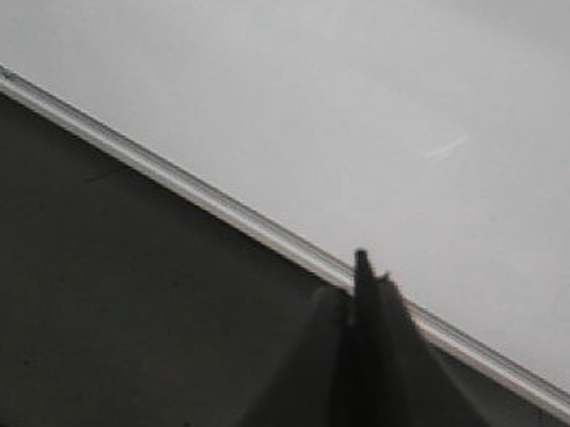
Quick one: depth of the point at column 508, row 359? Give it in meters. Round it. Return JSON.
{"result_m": 0.45}
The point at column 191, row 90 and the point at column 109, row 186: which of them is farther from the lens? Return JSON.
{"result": "point at column 109, row 186"}
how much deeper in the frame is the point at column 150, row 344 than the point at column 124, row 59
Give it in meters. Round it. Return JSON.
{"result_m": 0.69}
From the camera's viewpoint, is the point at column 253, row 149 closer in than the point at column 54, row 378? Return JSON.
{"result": true}
